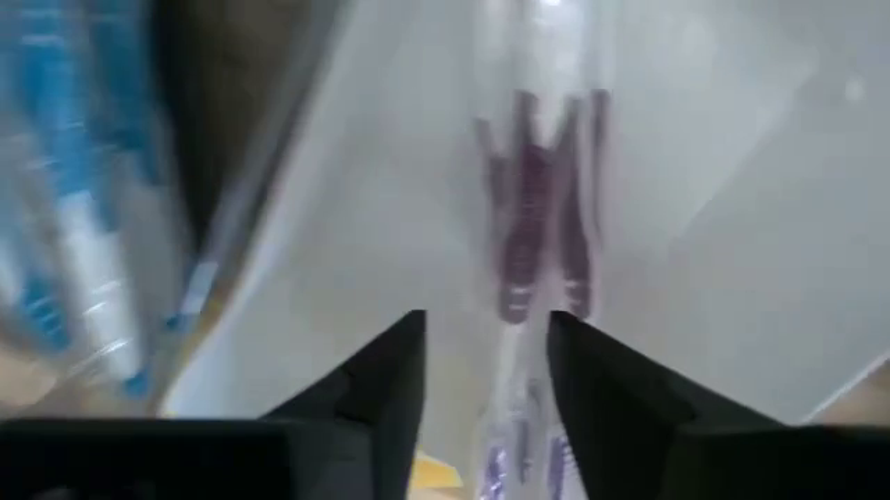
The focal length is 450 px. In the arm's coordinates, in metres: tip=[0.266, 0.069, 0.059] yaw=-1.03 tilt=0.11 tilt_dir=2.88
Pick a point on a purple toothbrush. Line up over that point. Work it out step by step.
Purple toothbrush: at (536, 224)
Going straight down, the gripper lands at: (489, 285)
Error right in the picture ≈ 0.011 m
Error up in the picture ≈ 0.022 m
Picture right, in the arm's axes = (cos(yaw), sin(yaw)) = (cos(-1.03), sin(-1.03)) = (0.515, -0.857)
Picture up, in the arm's axes = (-sin(yaw), cos(yaw)) = (0.857, 0.515)
Move = error right · picture right + error up · picture up = 0.011 · (0.515, -0.857) + 0.022 · (0.857, 0.515) = (0.025, 0.002) m
Goal = tip + move = (0.266, 0.069) + (0.025, 0.002) = (0.291, 0.071) m
Length of the move = √(0.025² + 0.002²) = 0.025 m
Lined up to begin with (within 0.02 m)? 0.025 ≥ 0.02, so no
